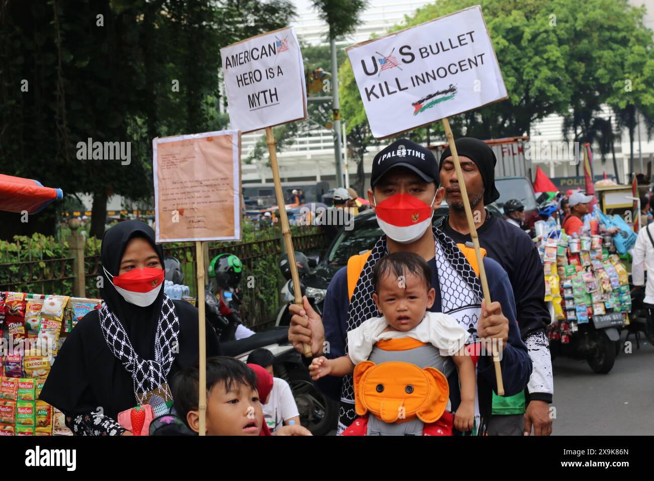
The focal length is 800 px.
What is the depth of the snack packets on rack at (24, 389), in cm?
515.6
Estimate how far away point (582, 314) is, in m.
8.97
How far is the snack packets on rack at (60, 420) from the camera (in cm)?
518.0
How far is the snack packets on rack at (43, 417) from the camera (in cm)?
516.4
